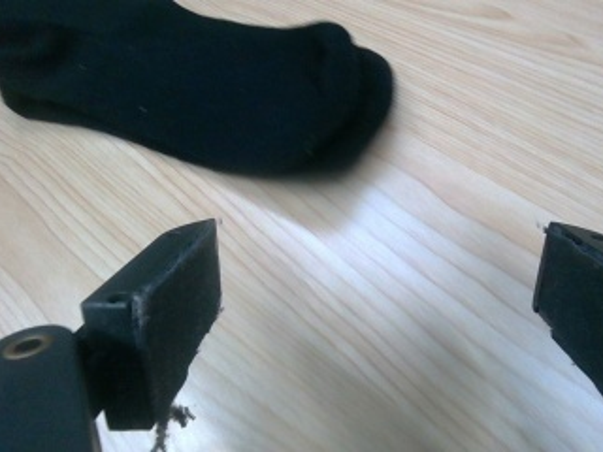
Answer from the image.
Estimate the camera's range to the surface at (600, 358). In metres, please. 0.072 m from the camera.
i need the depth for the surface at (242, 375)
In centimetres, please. It's about 12.8 cm away.
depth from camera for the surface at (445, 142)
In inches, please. The surface at (445, 142) sits about 6.4 in away.
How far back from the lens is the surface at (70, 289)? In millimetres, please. I'd say 153 mm.
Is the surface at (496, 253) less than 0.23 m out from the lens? Yes
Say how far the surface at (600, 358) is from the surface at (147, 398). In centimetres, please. Somewhere around 8.1 cm.
